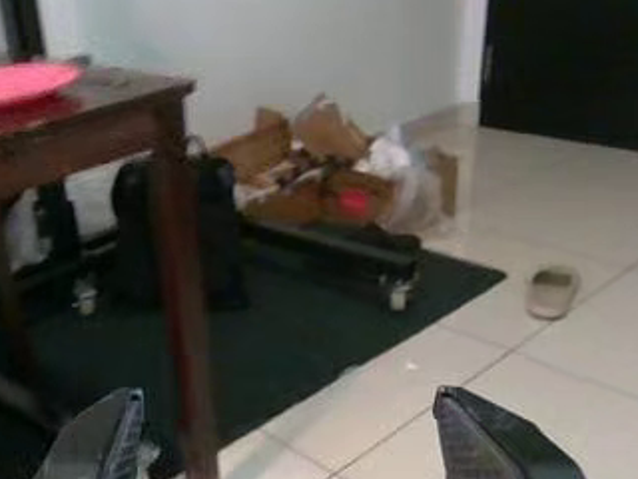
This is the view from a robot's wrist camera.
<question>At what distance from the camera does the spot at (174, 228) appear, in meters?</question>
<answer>0.984</answer>
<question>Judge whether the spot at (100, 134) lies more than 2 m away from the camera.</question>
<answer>no</answer>
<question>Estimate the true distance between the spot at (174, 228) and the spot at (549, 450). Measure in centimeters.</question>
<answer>91.6</answer>
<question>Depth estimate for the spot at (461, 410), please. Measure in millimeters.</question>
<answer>105</answer>
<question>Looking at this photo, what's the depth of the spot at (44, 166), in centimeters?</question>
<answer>83.4</answer>
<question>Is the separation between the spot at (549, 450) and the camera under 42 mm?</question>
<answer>no</answer>
